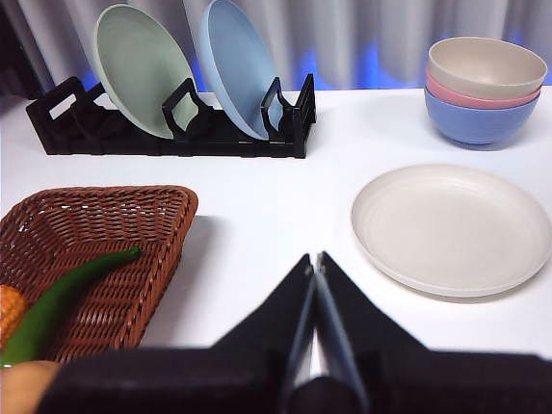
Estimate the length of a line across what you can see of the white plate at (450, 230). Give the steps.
True size: about 18.7 cm
Edges: (352, 214), (551, 247)
Size in the image = sqrt((551 - 352)^2 + (247 - 214)^2) = 202 px
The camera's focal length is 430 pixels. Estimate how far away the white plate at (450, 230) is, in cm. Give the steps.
Depth = focal length * true size / size in the image = 430 * 18.7 / 202 = 39.8 cm
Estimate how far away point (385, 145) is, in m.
0.59
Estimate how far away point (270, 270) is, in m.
0.42
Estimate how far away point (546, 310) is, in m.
0.36
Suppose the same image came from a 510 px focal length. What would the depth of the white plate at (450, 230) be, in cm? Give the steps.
Depth = focal length * true size / size in the image = 510 * 18.7 / 202 = 47.2 cm
